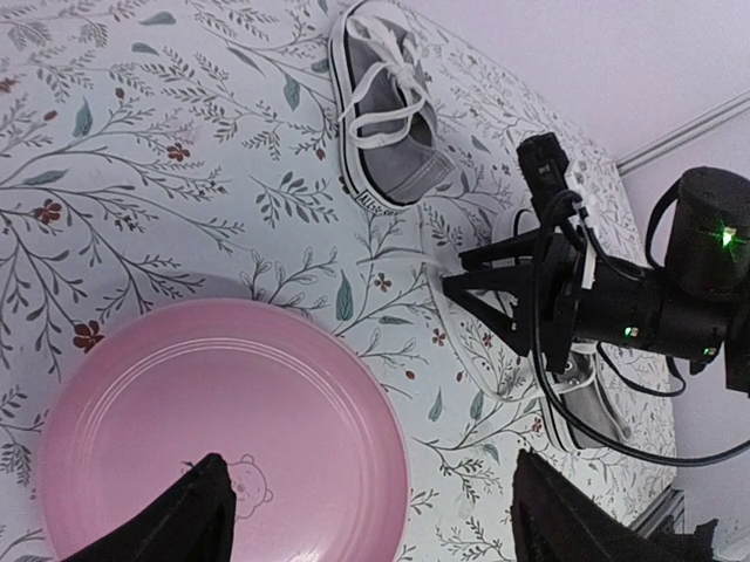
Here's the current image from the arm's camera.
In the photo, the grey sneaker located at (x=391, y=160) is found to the right of the gripper.
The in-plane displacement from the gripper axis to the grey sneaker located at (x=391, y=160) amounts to 13 mm right and 43 mm up.
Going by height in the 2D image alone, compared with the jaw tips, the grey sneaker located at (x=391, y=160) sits higher.
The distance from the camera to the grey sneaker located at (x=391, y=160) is 272 mm.
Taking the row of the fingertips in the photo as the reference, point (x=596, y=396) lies above it.
